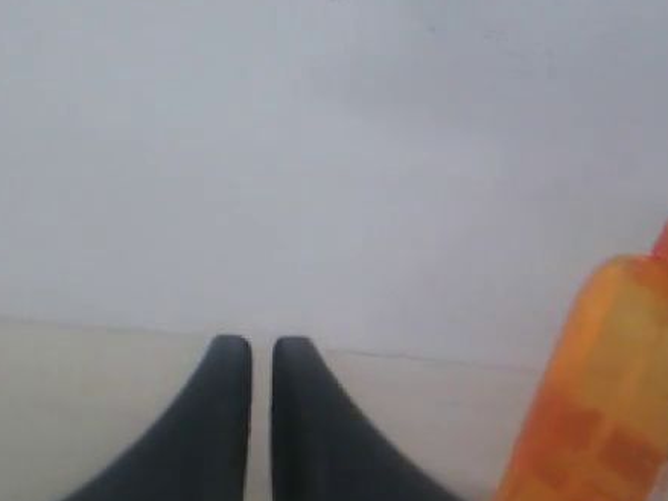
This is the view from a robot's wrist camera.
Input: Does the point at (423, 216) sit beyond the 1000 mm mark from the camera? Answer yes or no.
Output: no
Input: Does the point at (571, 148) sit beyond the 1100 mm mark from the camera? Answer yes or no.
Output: no
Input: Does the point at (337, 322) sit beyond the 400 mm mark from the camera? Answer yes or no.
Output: yes
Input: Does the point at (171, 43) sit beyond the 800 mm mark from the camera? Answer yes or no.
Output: no
